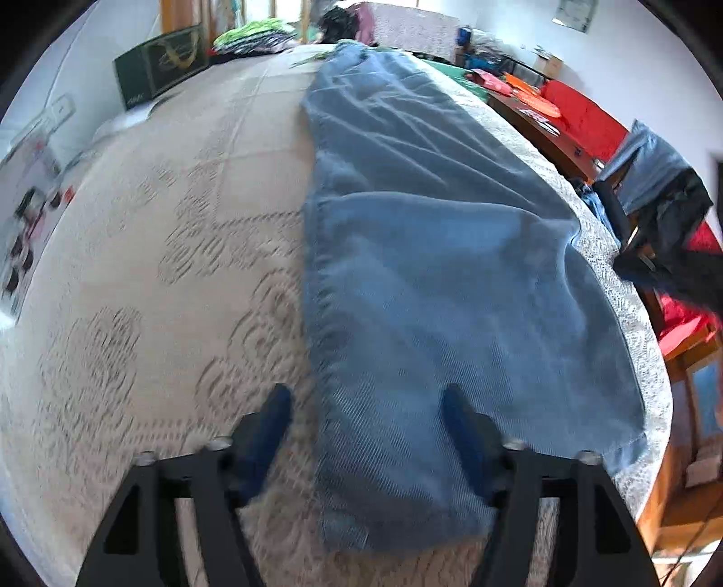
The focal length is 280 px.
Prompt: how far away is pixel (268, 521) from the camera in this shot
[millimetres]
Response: approx. 94 mm

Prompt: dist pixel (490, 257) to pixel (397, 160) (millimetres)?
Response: approx. 115 mm

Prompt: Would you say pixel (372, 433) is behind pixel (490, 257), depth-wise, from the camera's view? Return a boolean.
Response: false

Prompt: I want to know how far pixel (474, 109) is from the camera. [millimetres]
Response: approx. 365 mm

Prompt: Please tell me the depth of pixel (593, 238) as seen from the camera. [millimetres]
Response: approx. 228 mm

